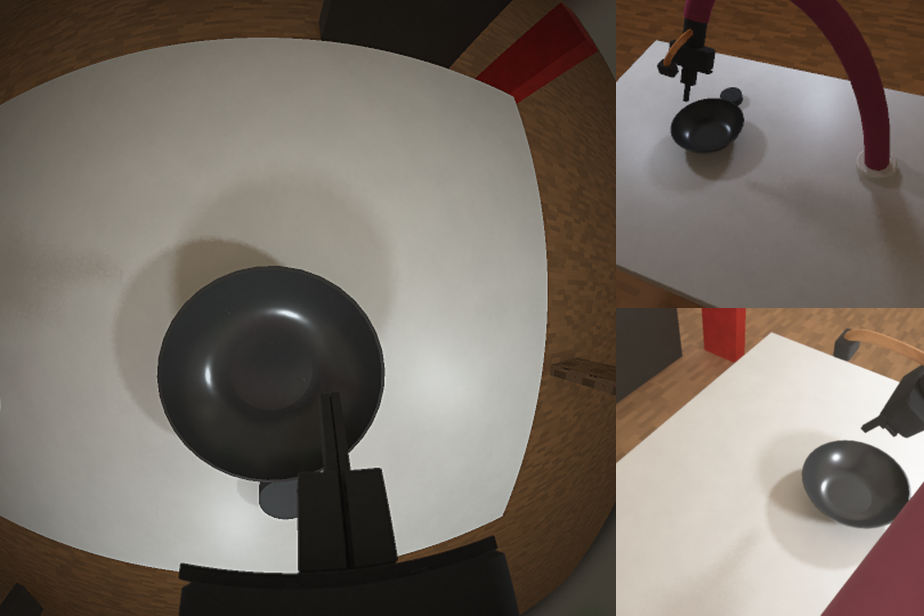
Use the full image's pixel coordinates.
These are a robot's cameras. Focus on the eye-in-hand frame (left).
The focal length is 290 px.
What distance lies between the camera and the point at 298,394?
0.27 meters

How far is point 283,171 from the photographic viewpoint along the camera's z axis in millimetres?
256

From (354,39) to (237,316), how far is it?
1.34 m

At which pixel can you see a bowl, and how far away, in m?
(268,371), 0.261 m

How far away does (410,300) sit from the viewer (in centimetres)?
28.2

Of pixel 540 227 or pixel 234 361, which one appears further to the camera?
pixel 540 227

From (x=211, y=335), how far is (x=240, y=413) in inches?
3.11

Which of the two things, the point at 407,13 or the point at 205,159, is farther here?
the point at 407,13

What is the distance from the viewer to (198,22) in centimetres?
79.6

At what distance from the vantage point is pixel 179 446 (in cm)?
25.5

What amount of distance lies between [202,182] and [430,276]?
0.802 ft

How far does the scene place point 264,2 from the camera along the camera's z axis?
0.83 m

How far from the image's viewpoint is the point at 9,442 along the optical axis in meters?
0.22

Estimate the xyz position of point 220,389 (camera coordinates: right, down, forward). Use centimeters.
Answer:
(-8.0, 7.5, 25.4)

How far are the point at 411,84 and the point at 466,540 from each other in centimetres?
202.8

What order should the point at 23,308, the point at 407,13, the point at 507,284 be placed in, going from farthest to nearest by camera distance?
the point at 407,13 → the point at 507,284 → the point at 23,308

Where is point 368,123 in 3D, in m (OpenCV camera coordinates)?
(0.068, -0.197, 0.266)

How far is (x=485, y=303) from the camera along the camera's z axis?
0.976 feet

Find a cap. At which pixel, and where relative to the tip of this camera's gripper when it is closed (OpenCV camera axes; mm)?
(279,498), offset (-37, 151, 118)
